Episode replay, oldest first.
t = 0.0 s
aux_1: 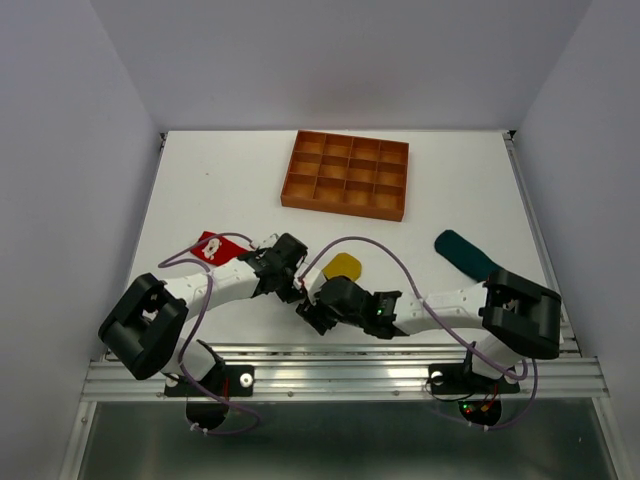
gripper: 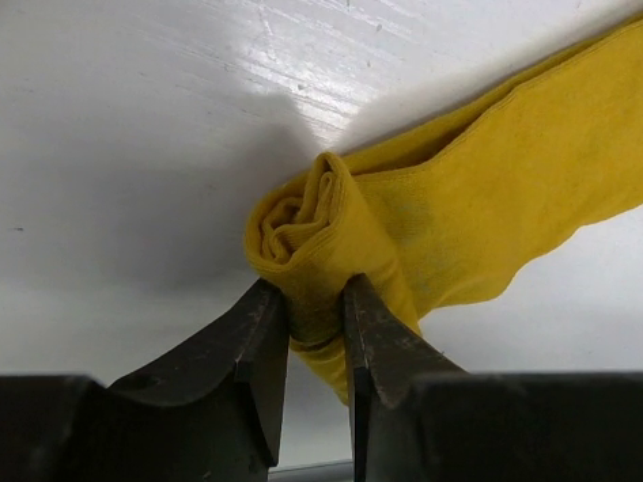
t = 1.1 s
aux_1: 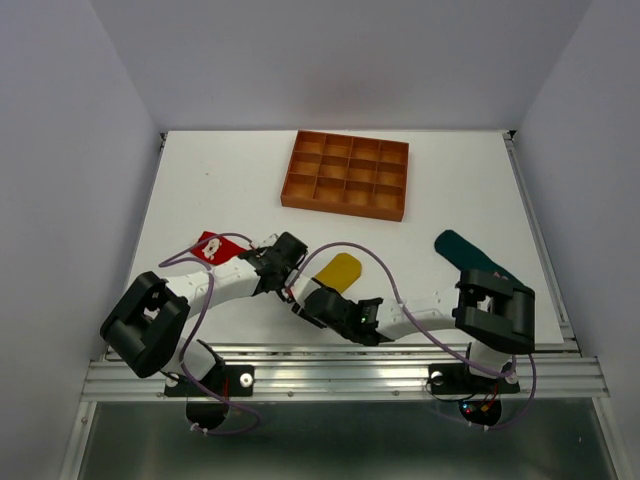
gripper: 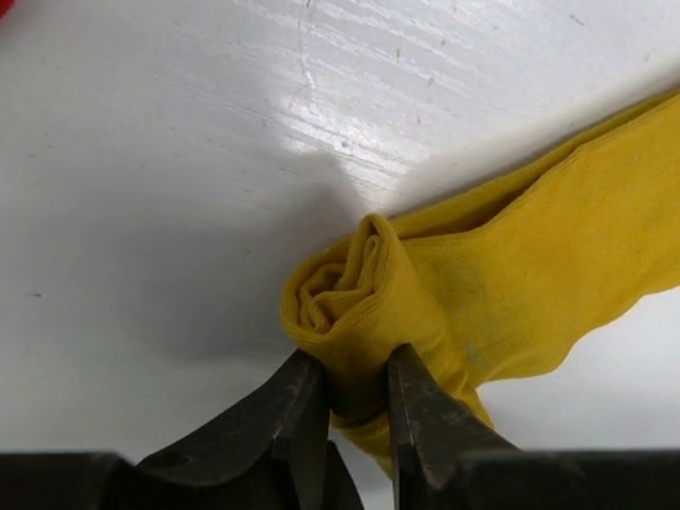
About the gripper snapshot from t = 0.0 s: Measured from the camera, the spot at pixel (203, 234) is 0.144 m away.
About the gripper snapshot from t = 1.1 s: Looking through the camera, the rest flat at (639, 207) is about 0.170 m away.
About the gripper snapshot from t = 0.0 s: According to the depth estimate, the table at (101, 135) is 0.117 m from the camera.
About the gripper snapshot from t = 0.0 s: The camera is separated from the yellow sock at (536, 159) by 0.168 m.
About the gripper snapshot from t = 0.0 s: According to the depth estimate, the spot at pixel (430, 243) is 0.166 m from the camera.
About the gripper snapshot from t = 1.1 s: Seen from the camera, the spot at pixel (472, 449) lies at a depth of 0.075 m.
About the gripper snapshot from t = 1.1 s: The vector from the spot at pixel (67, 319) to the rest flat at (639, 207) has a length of 0.160 m.
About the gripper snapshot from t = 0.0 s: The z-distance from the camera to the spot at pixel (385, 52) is 0.130 m.
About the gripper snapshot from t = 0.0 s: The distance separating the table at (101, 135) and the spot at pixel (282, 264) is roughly 0.050 m.
